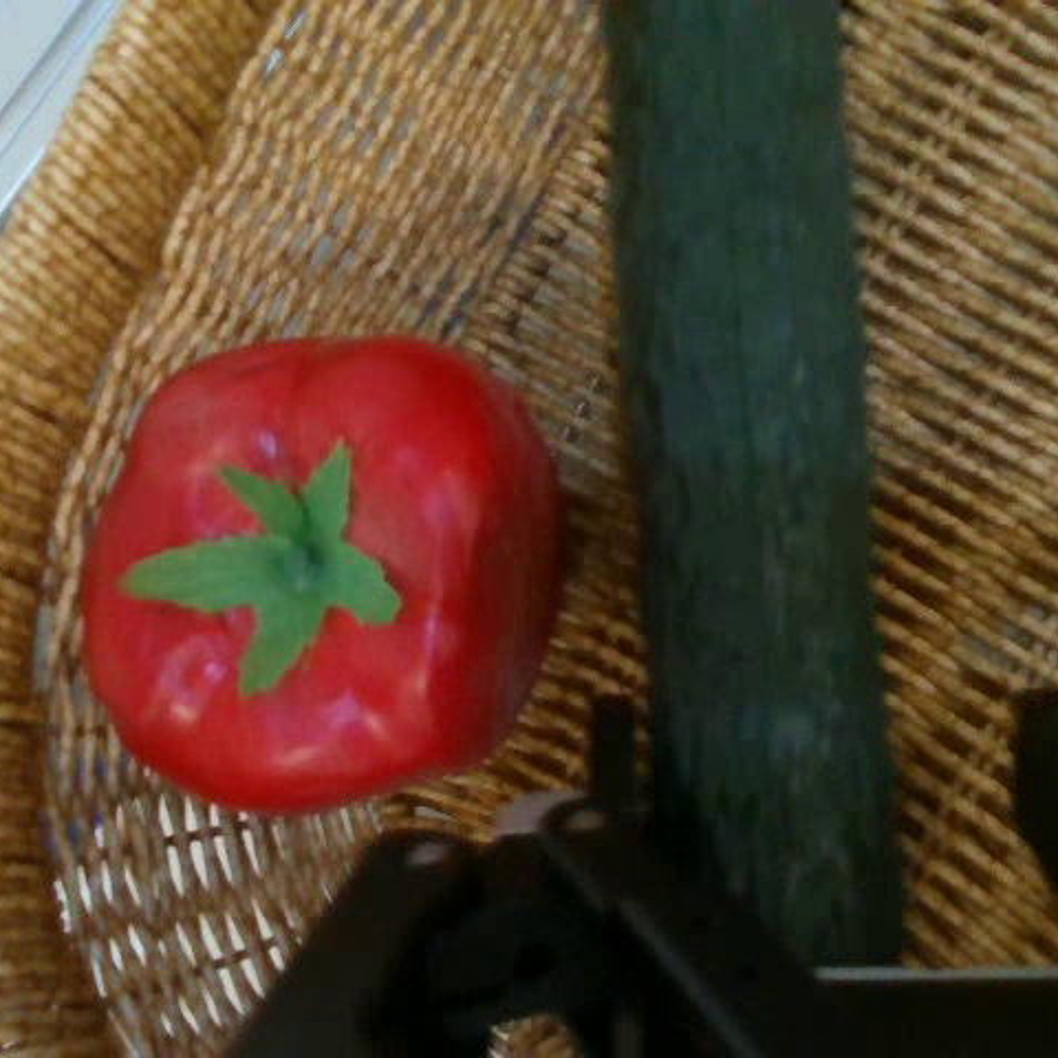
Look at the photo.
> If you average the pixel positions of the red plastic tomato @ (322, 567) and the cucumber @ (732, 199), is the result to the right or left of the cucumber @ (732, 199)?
left
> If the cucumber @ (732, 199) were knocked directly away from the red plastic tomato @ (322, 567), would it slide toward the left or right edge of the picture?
right
